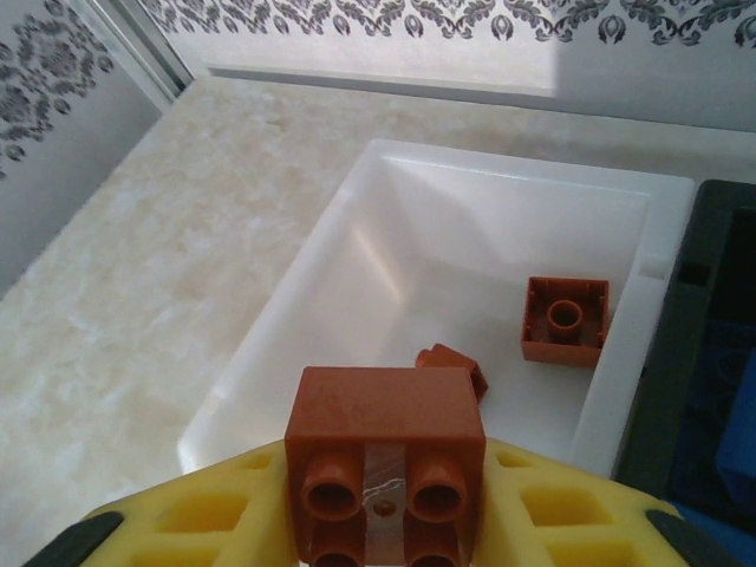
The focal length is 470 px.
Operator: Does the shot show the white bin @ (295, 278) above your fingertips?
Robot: yes
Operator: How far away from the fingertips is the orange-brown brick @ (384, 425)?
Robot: 2.2 cm
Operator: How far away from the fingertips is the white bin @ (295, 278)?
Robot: 9.6 cm
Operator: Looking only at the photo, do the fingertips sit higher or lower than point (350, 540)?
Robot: higher
